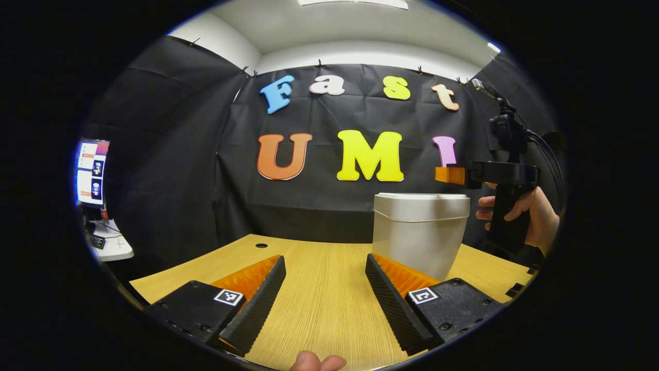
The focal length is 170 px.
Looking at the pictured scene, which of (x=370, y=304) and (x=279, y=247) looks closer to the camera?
(x=370, y=304)

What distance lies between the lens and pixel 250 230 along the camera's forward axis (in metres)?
0.784

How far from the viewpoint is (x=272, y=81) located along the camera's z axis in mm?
801

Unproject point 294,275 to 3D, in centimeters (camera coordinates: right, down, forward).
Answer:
(-9.0, 26.9, 38.8)

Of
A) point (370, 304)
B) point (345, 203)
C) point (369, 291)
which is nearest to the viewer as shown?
point (370, 304)

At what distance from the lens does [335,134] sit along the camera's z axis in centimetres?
78.5

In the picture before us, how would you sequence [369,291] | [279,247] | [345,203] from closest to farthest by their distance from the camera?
[369,291], [279,247], [345,203]

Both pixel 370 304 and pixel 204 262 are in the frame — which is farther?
pixel 204 262

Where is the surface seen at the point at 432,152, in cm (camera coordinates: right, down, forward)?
(56.2, -22.3, 73.6)

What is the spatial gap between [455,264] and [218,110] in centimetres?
136.0

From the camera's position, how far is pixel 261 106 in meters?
0.804

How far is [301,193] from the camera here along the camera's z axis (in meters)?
0.762

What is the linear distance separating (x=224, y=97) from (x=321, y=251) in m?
1.062

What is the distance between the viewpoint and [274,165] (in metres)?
0.785

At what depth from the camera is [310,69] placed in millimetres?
798

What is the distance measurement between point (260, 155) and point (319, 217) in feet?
1.529

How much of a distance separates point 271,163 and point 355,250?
0.603 meters

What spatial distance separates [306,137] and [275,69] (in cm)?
68.9

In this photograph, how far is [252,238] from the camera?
1.994 feet

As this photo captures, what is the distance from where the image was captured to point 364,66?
0.788 m

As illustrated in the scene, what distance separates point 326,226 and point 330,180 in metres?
0.246

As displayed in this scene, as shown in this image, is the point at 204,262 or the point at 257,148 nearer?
the point at 204,262

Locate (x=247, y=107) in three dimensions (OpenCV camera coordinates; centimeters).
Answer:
(-47.7, -54.6, 78.3)
